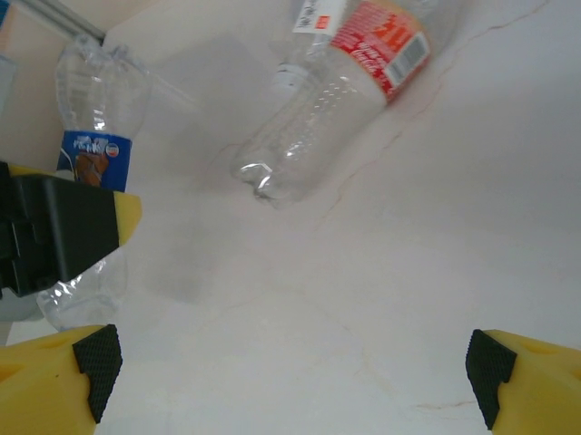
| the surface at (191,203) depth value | 38.2 cm. |
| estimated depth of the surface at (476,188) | 22.2 cm. |
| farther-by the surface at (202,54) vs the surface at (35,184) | 27.3 cm. |
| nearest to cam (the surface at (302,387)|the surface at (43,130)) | The surface at (302,387). |
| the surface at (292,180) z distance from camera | 26.4 cm. |
